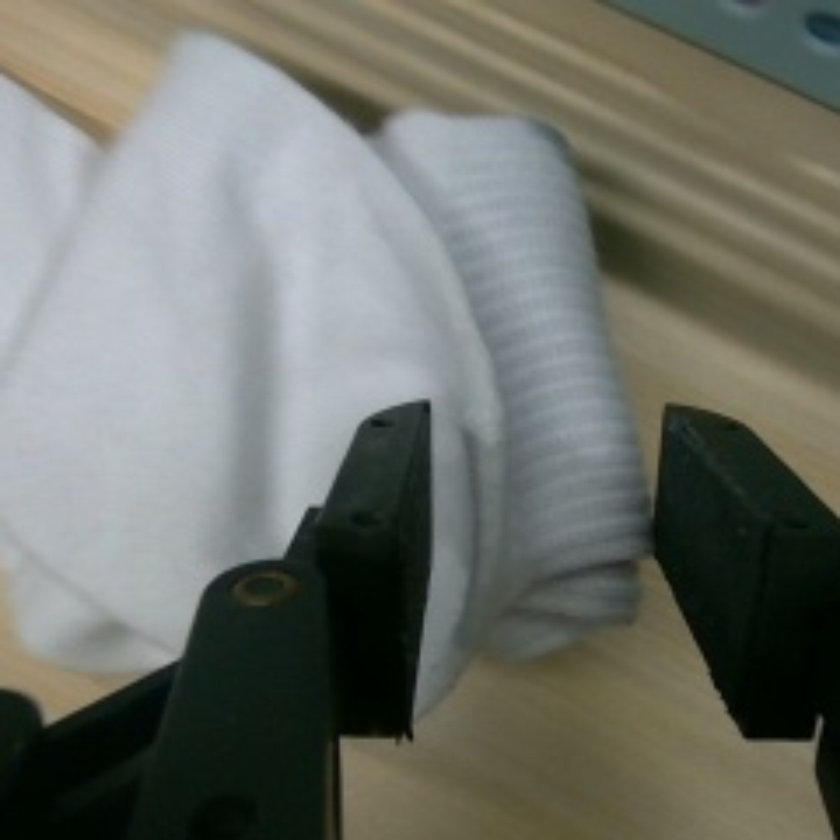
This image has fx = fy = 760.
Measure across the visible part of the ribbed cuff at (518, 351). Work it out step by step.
Actual size ≈ 8.8 cm
Edges: (473, 121), (575, 640)
Size in the image = sqrt((575 - 473)^2 + (640 - 121)^2) = 529 px
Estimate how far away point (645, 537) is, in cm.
10.8
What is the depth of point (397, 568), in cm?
7.1
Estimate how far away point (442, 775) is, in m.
0.14
